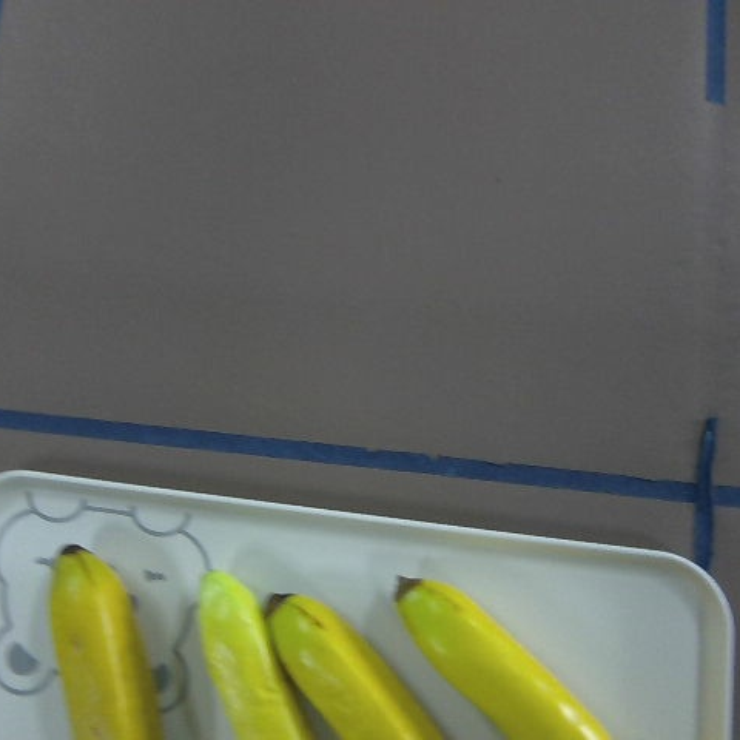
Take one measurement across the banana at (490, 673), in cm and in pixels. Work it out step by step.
True span ≈ 3.3 cm
Edge pixels: (468, 698), (518, 644)
Span in the image = √((518 - 468)² + (698 - 644)²) = 74 px
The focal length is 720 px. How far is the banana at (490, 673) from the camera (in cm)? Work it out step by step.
Distance = focal length × true span / span in the image = 720 × 3.3 / 74 = 32.1 cm
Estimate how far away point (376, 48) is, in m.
0.396
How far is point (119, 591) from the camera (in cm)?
34.3
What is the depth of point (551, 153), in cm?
38.3
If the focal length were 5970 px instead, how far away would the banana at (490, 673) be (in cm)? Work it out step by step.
Distance = focal length × true span / span in the image = 5970 × 3.3 / 74 = 266.2 cm
